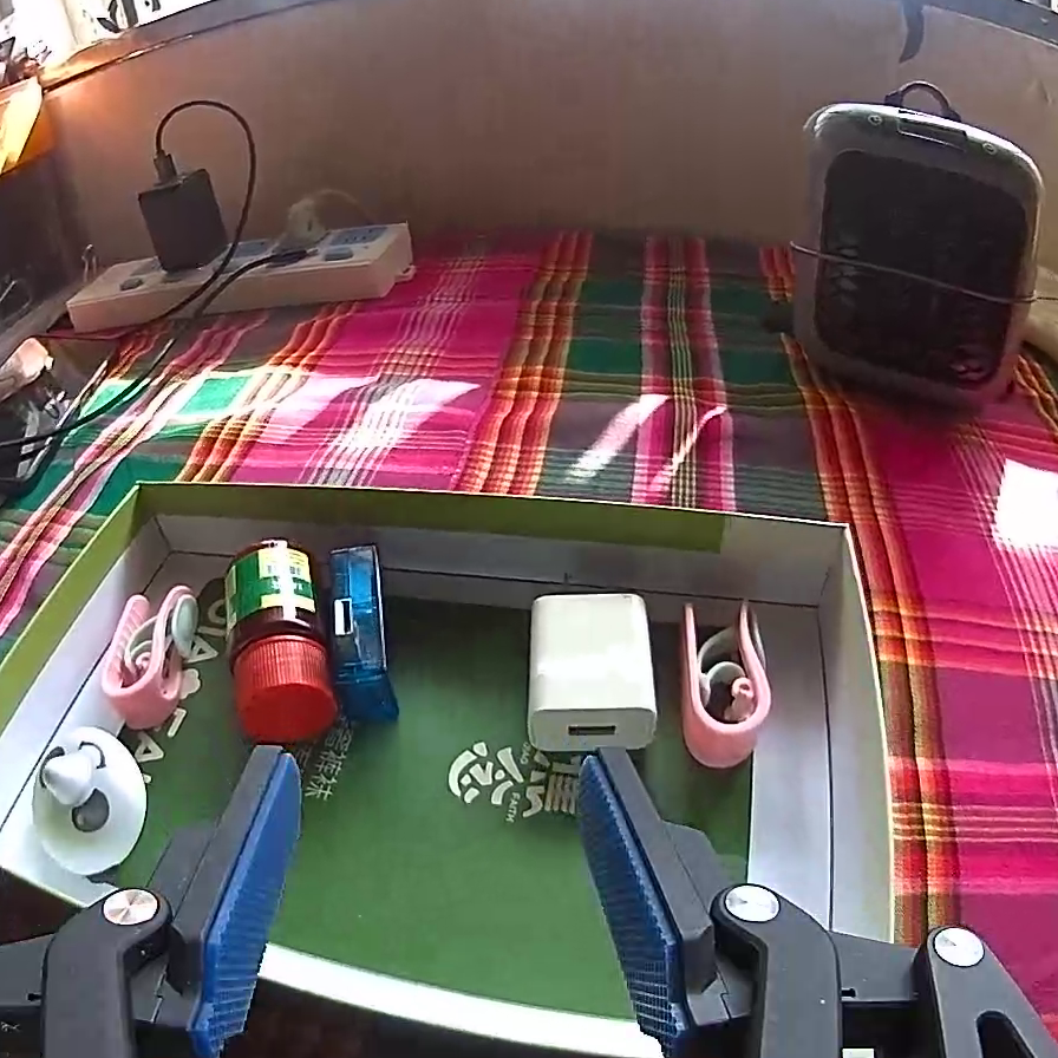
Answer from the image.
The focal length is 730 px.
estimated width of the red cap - 26 millimeters
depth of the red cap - 185 millimeters
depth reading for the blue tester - 192 millimeters
